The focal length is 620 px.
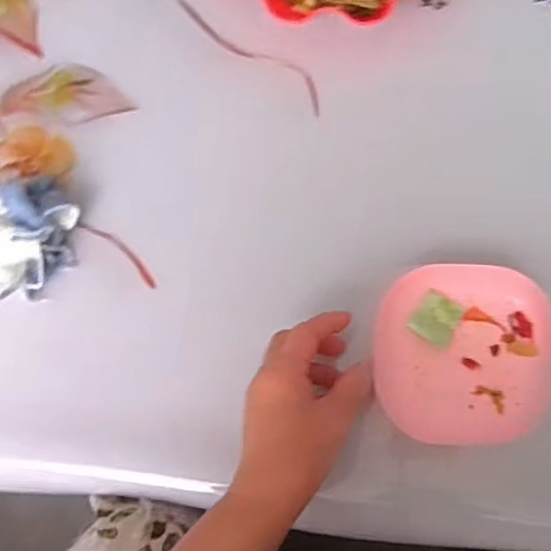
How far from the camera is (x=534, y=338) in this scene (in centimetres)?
42.8

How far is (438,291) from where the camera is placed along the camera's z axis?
1.484ft

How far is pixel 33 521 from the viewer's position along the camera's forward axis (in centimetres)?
93.0

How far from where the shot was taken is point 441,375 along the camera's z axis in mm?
441

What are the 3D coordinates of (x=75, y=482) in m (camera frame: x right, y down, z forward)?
(-0.154, 0.168, 0.519)

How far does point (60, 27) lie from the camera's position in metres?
0.568

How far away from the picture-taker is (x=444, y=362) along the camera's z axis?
0.442m

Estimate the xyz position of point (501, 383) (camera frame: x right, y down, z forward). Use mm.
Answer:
(166, 80, 429)

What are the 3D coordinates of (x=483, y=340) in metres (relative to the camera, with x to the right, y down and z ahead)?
(0.156, 0.049, 0.440)

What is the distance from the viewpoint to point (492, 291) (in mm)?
444

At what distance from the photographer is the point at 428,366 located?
17.38 inches

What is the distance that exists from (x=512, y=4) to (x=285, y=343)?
0.336 meters

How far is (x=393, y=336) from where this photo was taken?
0.441 metres
